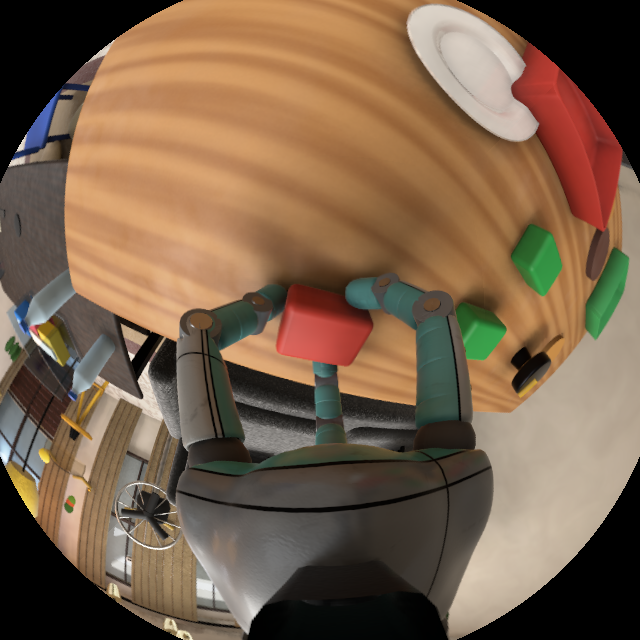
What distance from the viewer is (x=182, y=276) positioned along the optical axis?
0.388ft

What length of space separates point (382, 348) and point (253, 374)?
2.672 ft

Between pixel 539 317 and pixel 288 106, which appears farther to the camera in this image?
pixel 539 317

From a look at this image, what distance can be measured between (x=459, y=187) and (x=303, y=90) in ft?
0.34

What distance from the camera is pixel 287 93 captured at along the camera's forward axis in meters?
0.06

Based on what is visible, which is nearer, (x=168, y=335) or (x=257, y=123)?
(x=257, y=123)

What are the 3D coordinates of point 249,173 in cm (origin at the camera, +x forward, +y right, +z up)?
(8.6, -3.7, 7.6)

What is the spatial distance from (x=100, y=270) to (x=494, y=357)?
0.42m

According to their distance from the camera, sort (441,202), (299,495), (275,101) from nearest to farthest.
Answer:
(299,495)
(275,101)
(441,202)

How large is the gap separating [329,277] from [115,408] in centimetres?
348.3

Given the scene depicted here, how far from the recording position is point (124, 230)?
91mm

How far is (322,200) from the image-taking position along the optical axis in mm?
98

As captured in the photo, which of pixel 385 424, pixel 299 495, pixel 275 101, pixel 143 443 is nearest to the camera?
pixel 299 495

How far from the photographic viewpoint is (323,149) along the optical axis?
3.18 inches

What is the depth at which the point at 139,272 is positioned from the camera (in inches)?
4.40

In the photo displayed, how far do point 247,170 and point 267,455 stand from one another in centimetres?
151.8

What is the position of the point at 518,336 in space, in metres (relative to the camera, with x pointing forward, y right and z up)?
(0.173, 0.241, -0.020)

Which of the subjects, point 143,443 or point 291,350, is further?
point 143,443

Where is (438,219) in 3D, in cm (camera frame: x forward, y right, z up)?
(10.3, 7.2, 6.1)

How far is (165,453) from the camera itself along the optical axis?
1203 millimetres

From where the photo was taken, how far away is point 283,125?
0.234 feet

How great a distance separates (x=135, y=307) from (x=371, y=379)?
0.739 ft

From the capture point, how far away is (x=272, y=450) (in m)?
1.11
